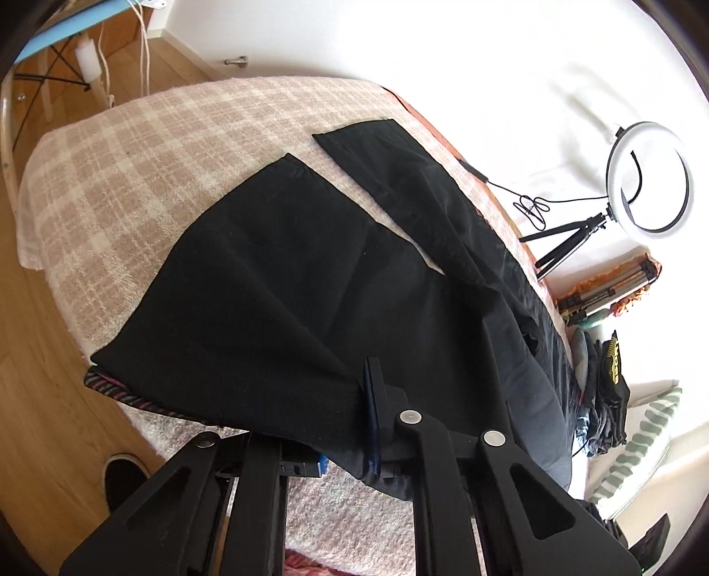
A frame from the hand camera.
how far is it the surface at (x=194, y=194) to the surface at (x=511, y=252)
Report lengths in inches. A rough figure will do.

17

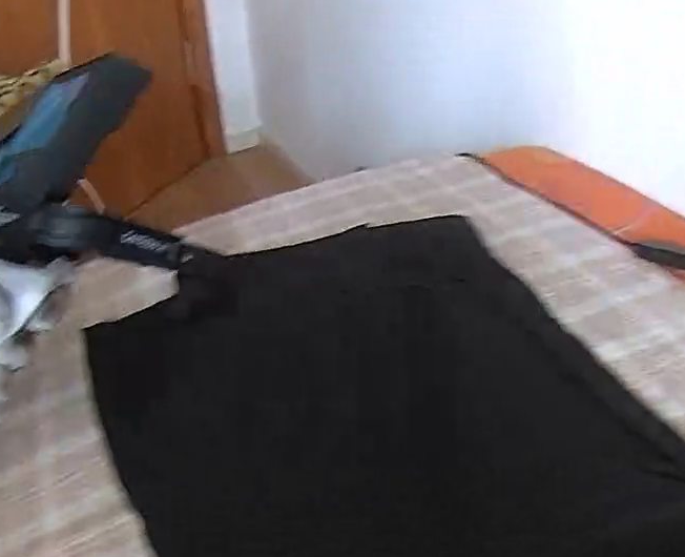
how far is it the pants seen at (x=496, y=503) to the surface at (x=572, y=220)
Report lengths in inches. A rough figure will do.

10

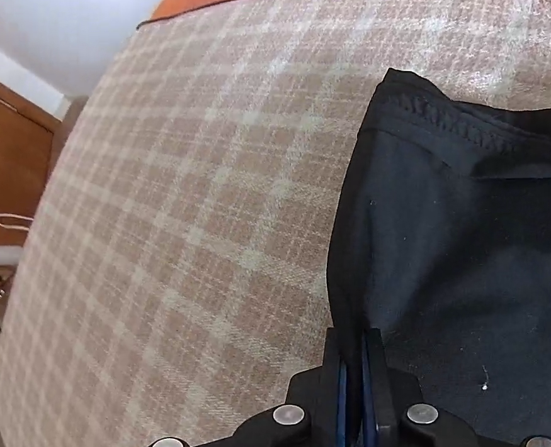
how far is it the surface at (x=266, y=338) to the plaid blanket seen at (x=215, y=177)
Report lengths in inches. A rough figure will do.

4

